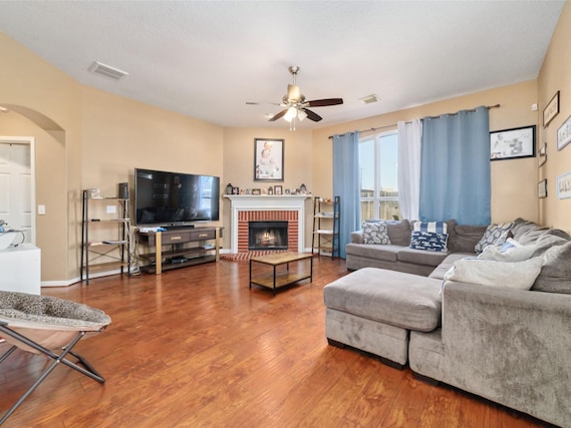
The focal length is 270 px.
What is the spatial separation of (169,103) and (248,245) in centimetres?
311

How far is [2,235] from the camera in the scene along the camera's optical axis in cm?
238

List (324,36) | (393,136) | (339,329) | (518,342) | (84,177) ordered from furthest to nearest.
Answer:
1. (393,136)
2. (84,177)
3. (324,36)
4. (339,329)
5. (518,342)

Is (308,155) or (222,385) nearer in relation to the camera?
(222,385)

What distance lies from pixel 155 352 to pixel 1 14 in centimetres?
331

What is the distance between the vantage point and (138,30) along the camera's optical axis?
265 centimetres

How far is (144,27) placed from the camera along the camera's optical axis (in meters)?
2.60

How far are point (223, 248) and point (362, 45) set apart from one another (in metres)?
4.53

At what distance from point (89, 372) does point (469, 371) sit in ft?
7.46

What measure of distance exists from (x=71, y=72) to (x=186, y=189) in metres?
2.20

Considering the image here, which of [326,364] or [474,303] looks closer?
[474,303]

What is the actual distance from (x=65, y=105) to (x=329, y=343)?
14.3 ft

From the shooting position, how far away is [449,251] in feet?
12.5

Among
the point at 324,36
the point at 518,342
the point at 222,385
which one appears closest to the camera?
the point at 518,342

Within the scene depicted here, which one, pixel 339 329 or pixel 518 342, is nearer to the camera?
pixel 518 342

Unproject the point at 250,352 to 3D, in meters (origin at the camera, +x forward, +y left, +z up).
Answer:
(2.02, 0.26, -1.05)

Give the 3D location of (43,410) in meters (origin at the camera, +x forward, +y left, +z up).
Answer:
(1.48, 1.30, -1.06)

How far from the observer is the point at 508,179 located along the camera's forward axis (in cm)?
367

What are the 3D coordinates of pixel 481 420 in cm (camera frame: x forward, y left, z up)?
(133, -101, -107)

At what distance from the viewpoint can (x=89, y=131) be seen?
401 cm

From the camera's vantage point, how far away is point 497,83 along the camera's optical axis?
360 cm

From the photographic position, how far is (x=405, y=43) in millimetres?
2721

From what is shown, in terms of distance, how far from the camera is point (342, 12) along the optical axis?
90.9 inches
